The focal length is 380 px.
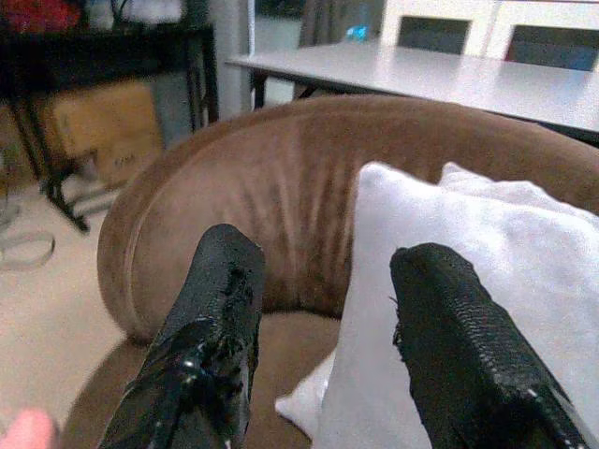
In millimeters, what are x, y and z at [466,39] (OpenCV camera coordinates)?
(510, -562, 1172)

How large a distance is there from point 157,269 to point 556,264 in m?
0.485

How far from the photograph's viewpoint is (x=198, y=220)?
22.40 inches

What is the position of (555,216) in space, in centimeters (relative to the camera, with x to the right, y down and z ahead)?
(15.6, -0.3, 23.3)

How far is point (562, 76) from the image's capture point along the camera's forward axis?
0.936 meters

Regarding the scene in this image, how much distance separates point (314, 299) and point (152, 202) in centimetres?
31.2

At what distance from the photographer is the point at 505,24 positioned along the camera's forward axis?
109.7 cm

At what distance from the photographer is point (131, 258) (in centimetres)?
53.2

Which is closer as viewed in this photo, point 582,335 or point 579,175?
point 582,335

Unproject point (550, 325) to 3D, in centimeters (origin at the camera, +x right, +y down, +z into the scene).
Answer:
(12.7, 5.3, 19.3)

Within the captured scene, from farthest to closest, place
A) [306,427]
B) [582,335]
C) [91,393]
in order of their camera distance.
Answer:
[91,393], [306,427], [582,335]

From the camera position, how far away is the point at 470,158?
0.555 meters

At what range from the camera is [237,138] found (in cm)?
60.7

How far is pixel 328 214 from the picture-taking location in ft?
2.015

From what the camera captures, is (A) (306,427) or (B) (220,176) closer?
(A) (306,427)

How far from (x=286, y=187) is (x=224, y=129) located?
14.1 cm

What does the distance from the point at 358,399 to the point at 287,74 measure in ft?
2.530

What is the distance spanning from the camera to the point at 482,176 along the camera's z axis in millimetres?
506

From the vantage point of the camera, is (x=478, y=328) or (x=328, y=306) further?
(x=328, y=306)

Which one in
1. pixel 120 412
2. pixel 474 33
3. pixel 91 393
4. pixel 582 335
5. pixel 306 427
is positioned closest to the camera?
pixel 120 412

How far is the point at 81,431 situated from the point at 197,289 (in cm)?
57.4

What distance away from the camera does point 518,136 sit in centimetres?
55.4

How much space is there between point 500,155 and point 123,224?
547 mm
